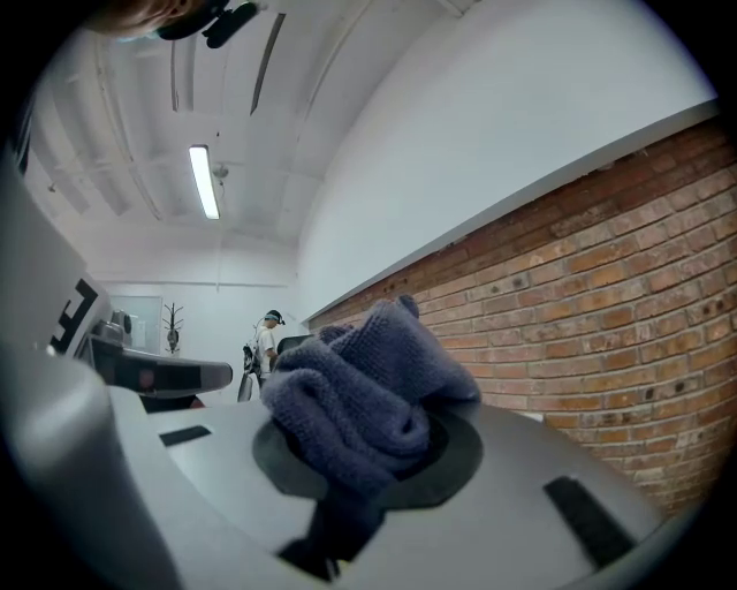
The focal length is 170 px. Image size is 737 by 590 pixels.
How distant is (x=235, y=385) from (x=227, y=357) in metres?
0.482

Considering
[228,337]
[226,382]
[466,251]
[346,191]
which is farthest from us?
[228,337]

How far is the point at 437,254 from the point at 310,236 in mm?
2176

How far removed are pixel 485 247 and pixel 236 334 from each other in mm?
3498

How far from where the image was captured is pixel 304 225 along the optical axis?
2928 millimetres

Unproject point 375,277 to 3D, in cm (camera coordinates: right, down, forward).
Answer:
(2.9, -10.0, 100.7)

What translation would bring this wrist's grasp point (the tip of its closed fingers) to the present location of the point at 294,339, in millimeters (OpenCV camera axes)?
(-668, 344, 1327)

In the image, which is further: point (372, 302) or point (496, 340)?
point (372, 302)

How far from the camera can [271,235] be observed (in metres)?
3.182

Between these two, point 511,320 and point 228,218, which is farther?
point 228,218

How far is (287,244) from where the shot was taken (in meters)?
3.434

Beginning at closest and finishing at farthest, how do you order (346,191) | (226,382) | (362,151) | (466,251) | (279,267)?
(226,382), (466,251), (362,151), (346,191), (279,267)

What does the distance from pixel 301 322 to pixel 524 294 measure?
3.073 metres

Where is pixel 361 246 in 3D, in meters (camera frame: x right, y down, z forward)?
(-0.066, -0.316, 1.115)

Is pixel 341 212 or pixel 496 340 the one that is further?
pixel 341 212

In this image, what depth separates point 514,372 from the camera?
18.41 inches

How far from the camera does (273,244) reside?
128.91 inches

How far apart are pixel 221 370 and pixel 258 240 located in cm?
387.0

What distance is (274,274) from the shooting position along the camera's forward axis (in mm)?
3168

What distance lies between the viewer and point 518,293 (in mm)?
482

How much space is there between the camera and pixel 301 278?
2949mm

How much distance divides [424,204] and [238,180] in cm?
263.1

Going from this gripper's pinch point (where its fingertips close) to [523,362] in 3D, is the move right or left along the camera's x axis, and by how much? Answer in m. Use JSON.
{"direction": "right", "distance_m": 0.514}

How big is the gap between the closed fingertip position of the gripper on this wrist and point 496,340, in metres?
0.639

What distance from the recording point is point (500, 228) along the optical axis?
1.741 feet

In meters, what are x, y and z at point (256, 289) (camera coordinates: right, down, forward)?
(-2.148, -0.083, 2.916)

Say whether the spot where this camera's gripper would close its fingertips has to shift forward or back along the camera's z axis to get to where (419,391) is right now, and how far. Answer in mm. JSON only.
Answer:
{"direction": "back", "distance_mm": 32}
